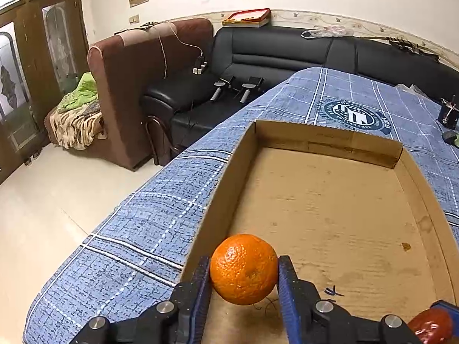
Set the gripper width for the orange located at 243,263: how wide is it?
About 33 millimetres across.
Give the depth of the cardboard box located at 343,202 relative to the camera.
It's about 224 millimetres away.
